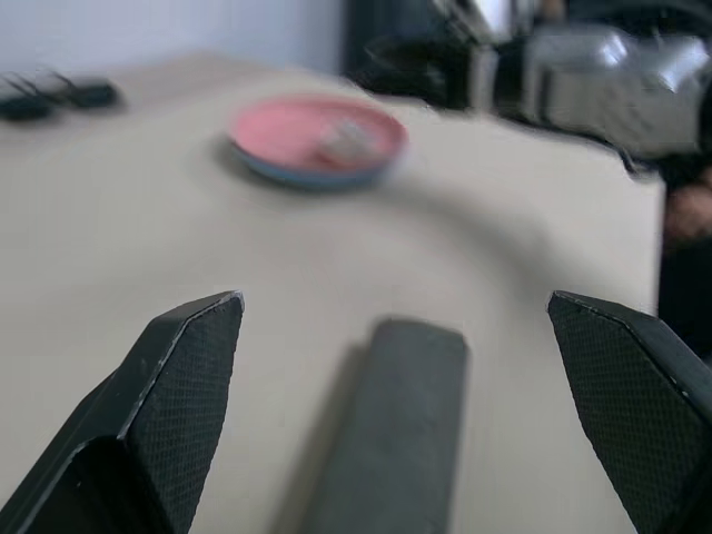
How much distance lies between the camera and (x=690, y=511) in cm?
6.1

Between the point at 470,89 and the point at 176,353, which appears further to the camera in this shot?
the point at 470,89

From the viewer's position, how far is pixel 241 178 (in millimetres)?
435

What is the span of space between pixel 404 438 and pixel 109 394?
0.508ft

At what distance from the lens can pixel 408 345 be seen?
0.787ft

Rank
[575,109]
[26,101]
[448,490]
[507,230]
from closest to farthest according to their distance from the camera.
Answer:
[448,490]
[575,109]
[507,230]
[26,101]

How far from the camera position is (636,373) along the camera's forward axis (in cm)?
6.9

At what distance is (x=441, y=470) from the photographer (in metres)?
0.18

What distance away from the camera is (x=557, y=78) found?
295mm

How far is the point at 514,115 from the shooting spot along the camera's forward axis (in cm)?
33.5

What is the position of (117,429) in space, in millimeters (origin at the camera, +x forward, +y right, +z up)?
(56, -31, -21)

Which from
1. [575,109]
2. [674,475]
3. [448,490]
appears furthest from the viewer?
[575,109]

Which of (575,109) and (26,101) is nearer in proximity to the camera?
(575,109)

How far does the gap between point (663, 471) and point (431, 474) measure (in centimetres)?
13.1

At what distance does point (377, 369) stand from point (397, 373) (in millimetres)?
10

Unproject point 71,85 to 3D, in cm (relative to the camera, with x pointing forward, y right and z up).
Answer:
(54.4, -35.7, 23.3)

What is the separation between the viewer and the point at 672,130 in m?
0.26

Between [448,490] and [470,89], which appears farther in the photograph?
[470,89]

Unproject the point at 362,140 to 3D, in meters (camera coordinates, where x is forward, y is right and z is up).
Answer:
(0.475, 0.006, 0.140)

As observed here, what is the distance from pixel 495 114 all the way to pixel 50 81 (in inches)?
22.98

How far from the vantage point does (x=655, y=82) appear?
260mm

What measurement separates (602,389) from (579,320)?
0.58 inches

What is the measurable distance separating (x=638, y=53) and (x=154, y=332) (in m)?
0.33
